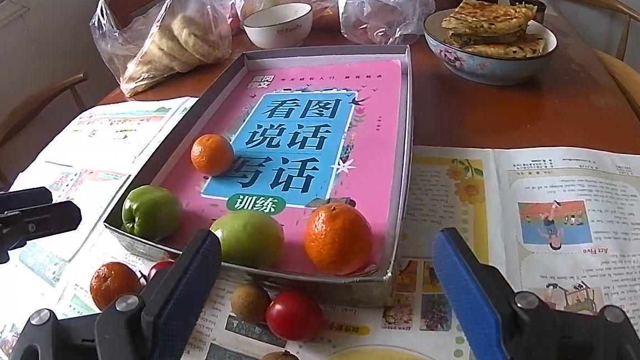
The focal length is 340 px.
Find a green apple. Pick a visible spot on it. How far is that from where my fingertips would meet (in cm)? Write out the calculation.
Where the fingertips would meet: at (332, 235), depth ≈ 12.9 cm
Green apple: at (248, 238), depth ≈ 19.1 cm
Forward = object depth - fingertip depth = 19.1 - 12.9 = 6.2 cm
Right of the fingertips ≈ -5.0 cm
Down from the fingertips ≈ 2.1 cm
Distance = √(forward² + right² + down²) = √(6.2² + (-5.0)² + 2.1²) = 8.2 cm
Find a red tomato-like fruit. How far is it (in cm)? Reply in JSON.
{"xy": [294, 313], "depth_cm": 16.7}
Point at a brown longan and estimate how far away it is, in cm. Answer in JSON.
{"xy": [248, 300], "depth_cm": 17.8}
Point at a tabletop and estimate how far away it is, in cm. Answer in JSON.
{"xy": [523, 117], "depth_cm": 31.4}
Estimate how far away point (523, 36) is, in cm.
37.4
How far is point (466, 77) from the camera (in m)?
0.381
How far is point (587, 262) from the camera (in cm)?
17.7
